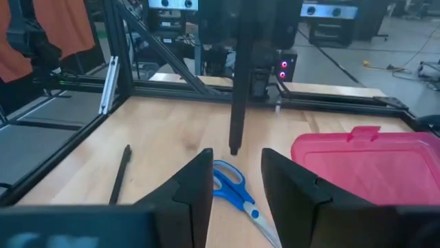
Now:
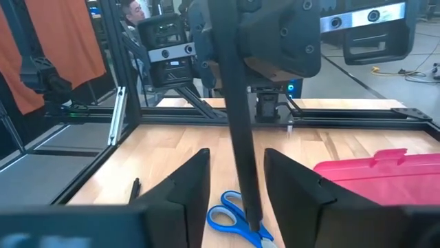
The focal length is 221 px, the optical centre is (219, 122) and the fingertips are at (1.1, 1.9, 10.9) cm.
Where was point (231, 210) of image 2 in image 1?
[217, 176]
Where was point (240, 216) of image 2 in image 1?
[226, 182]
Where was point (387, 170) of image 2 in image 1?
[361, 145]
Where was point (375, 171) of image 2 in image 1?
[351, 146]
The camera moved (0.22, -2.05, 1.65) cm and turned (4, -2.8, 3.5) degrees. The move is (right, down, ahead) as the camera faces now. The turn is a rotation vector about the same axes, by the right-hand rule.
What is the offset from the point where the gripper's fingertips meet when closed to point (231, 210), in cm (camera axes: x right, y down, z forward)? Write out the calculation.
Same point in image 1: (217, 176)
Lens distortion: small
Corrected for the turn = (217, 176) rotated by (-4, 2.8, -3.5) degrees = (232, 192)
Parallax in y = 192 - 210 = -18 px
Pixels from centre = 192 - 122 = 70 px
Depth = (focal length · move down - pixels from centre · move ahead) / parallax = (221 · (-2.05) - 70 · 1.65) / (-18) = (-453.05 - 115.5) / (-18) = -568.55 / (-18) = 31.6 cm
Right of the camera = (x - centre x) · depth / focal length = (231 - 219) · 31.6 / 221 = 1.7 cm
Down from the camera = (y - centre y) · depth / focal length = (210 - 122) · 31.6 / 221 = 12.6 cm
Offset = (right, down, depth) - fingertips = (1.7, 12.6, 31.6) - (1.1, 1.9, 10.9) = (0.6, 10.7, 20.7) cm
Would closing now pinch that exact spot? no
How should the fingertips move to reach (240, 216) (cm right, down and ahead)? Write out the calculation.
Same point in image 1: (226, 182)
Lens distortion: small
Corrected for the turn = (226, 182) rotated by (-4, 2.8, -3.5) degrees = (241, 198)
Parallax in y = 198 - 216 = -18 px
Pixels from centre = 198 - 122 = 76 px
Depth = (focal length · move down - pixels from centre · move ahead) / parallax = (221 · (-2.05) - 76 · 1.65) / (-18) = (-453.05 - 125.4) / (-18) = -578.45 / (-18) = 32.1 cm
Right of the camera = (x - centre x) · depth / focal length = (240 - 219) · 32.1 / 221 = 3.1 cm
Down from the camera = (y - centre y) · depth / focal length = (216 - 122) · 32.1 / 221 = 13.7 cm
Offset = (right, down, depth) - fingertips = (3.1, 13.7, 32.1) - (1.1, 1.9, 10.9) = (2.0, 11.8, 21.2) cm
Would closing now pinch that exact spot? no
